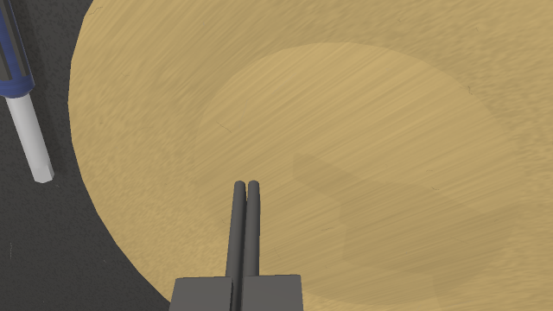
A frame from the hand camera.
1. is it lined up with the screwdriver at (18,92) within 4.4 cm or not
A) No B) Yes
A)
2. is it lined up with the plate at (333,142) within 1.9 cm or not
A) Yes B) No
B)
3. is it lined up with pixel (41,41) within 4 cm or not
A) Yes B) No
B)
